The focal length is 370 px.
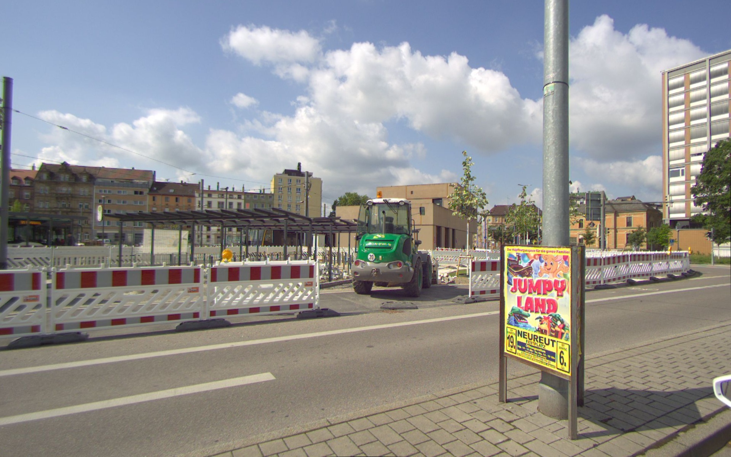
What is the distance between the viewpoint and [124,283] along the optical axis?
6.30m

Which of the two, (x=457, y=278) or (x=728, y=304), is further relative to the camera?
(x=457, y=278)

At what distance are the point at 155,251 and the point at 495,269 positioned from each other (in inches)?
776

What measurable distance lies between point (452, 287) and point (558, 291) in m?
3.16

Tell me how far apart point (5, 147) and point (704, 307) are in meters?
21.7

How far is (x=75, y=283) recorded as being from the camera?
5.78 meters

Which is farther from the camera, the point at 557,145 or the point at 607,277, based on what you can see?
the point at 607,277

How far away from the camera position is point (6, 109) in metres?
13.6

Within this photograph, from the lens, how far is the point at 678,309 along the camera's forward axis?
809 centimetres

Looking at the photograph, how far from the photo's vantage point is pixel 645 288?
468 inches

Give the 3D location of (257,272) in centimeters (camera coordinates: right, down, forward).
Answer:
(-214, 77, 722)

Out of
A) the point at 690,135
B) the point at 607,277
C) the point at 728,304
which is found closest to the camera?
the point at 728,304

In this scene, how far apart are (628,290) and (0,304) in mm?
17018

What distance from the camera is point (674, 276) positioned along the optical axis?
16316 millimetres

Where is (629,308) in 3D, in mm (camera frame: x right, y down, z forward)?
(5675, 1609, 8161)

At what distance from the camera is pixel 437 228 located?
3303 centimetres

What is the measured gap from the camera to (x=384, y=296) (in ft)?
32.2

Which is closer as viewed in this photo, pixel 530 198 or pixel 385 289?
pixel 385 289

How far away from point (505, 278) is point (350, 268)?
7275mm

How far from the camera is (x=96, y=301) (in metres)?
8.47

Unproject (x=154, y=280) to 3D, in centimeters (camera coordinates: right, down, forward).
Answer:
(-362, 81, 633)

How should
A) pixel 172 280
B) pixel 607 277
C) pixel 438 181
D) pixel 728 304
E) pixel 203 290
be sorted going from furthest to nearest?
pixel 438 181
pixel 607 277
pixel 203 290
pixel 728 304
pixel 172 280

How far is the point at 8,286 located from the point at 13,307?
3120 mm
